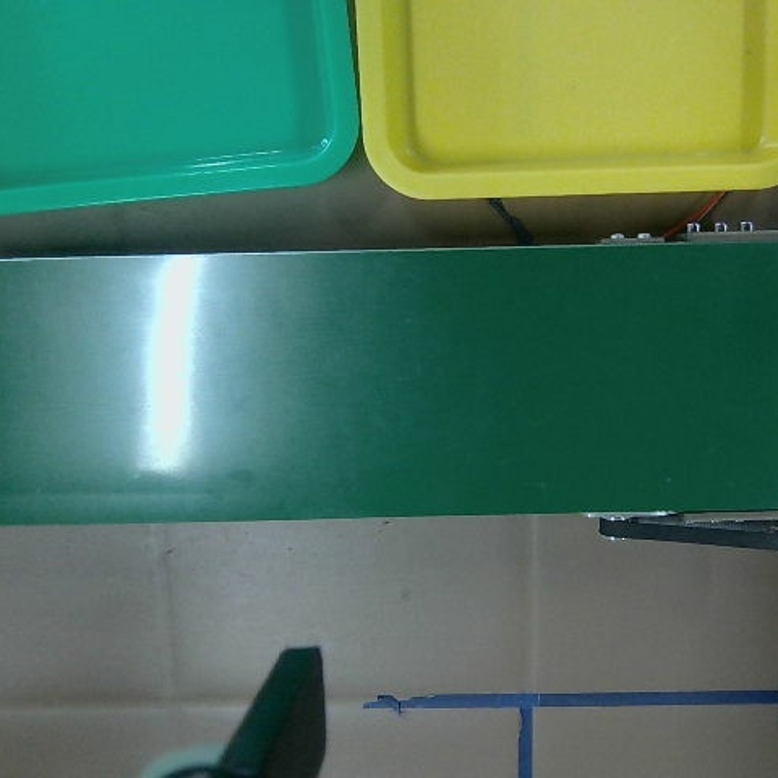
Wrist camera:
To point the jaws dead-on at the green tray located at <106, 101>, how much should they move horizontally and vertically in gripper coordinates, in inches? left: 9.7 inches, up: 8.0 inches
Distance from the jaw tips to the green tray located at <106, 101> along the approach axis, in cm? 31.2 centimeters
